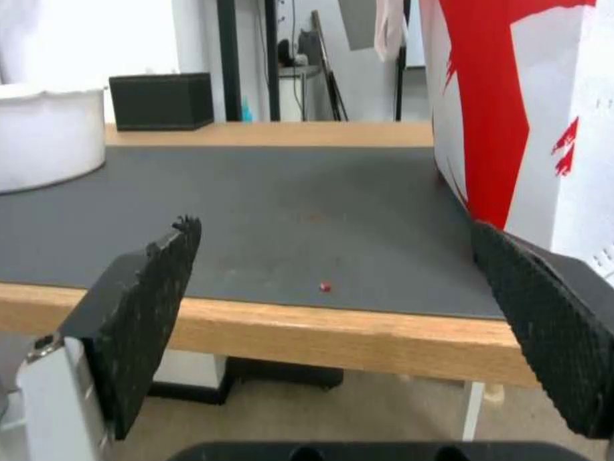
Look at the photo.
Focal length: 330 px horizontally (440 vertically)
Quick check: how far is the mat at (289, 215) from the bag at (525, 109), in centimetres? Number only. 22.7
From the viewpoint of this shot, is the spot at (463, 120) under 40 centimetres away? Yes.
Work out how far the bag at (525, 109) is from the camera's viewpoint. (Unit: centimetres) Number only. 18.8
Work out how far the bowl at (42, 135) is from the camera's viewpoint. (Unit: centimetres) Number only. 41.7
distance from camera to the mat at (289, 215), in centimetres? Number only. 35.6
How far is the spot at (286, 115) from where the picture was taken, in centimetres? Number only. 193.3
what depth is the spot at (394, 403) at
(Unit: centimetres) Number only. 115.9
